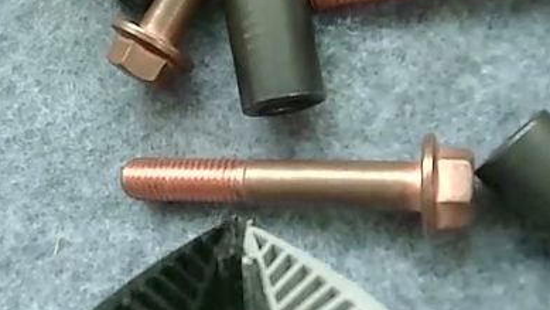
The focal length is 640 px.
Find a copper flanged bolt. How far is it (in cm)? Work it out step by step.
Pixel: (287, 179)
Edge pixels: (122, 183), (472, 183)
Span in the image = 472 - 122 = 350 px
Real span ≈ 7.5 cm
Distance from the camera = focal length · real span / span in the image = 640 · 7.5 / 350 = 13.7 cm
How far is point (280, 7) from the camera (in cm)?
13.1
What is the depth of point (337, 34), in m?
0.143
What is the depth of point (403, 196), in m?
0.126
